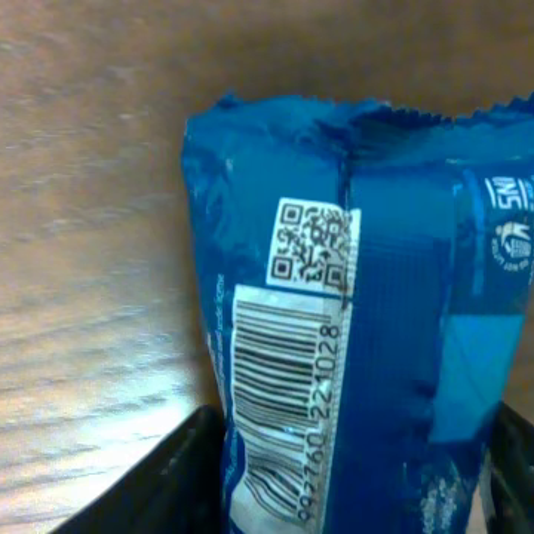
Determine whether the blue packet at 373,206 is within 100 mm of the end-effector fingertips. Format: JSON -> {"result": true}
